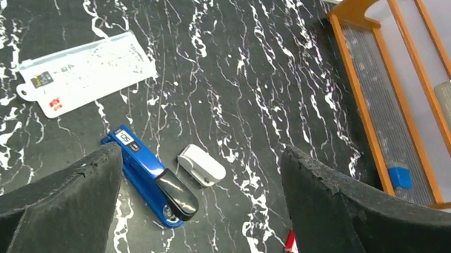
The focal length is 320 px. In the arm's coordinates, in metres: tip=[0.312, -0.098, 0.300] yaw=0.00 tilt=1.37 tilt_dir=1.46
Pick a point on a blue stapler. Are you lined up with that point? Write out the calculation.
Blue stapler: pixel (166, 194)
Spot straight below the gripper: (85, 224)
Error right in the picture: about 0.077 m
Error up in the picture: about 0.033 m
Picture right, in the arm's axes = (cos(yaw), sin(yaw)) = (cos(0.00), sin(0.00)) = (1.000, 0.000)
Picture up, in the arm's axes = (-sin(yaw), cos(yaw)) = (0.000, 1.000)
Move = error right * picture right + error up * picture up = 0.077 * (1.000, 0.000) + 0.033 * (0.000, 1.000) = (0.077, 0.033) m
Target = tip + move = (0.312, -0.098) + (0.077, 0.033) = (0.389, -0.065) m
Distance to move = sqrt(0.077^2 + 0.033^2) = 0.084 m
Lined up (within 0.02 m)? 0.084 >= 0.02, so no
